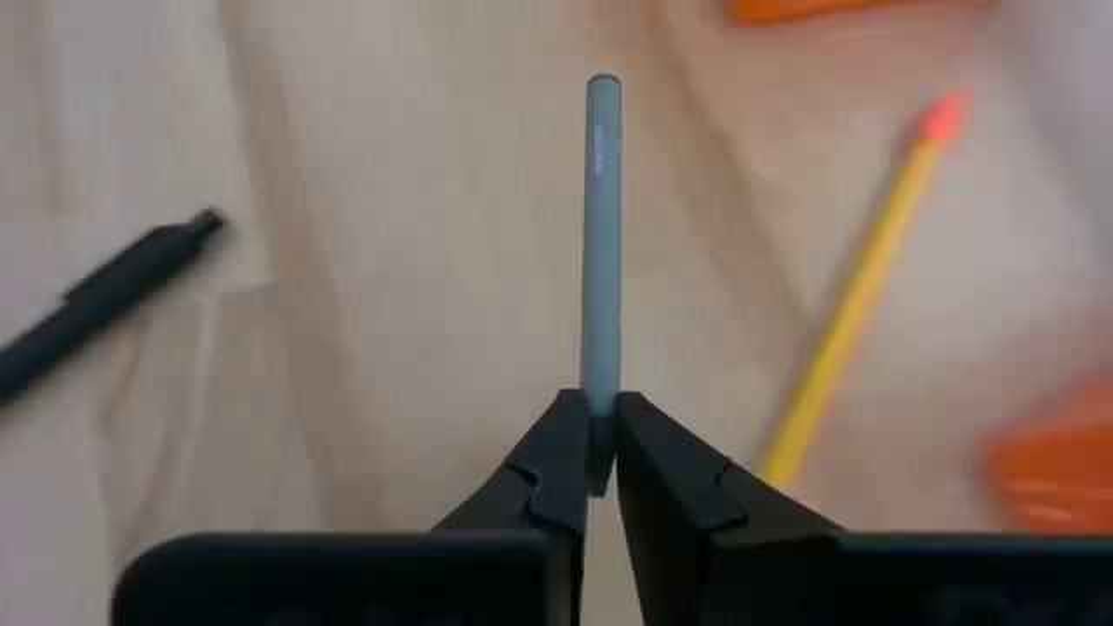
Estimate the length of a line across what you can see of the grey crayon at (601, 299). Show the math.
Real size: about 8.5 cm
Endpoints: (598, 494), (605, 74)
Size in the image = sqrt((605 - 598)^2 + (494 - 74)^2) = 420 px
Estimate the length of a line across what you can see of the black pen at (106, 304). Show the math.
Real size: about 1.3 cm
Endpoints: (86, 277), (118, 319)
Size in the image = sqrt((118 - 86)^2 + (319 - 277)^2) = 53 px
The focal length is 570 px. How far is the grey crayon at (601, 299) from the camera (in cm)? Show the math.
Distance = focal length * real size / size in the image = 570 * 8.5 / 420 = 11.5 cm
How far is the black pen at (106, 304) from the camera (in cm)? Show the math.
Distance = focal length * real size / size in the image = 570 * 1.3 / 53 = 14.0 cm
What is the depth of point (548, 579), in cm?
3.7
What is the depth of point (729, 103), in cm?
18.2
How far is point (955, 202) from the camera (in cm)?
18.2
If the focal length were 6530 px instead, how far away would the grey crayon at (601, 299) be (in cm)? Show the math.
Distance = focal length * real size / size in the image = 6530 * 8.5 / 420 = 132.2 cm
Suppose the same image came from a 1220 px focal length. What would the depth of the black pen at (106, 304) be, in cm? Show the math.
Distance = focal length * real size / size in the image = 1220 * 1.3 / 53 = 29.9 cm
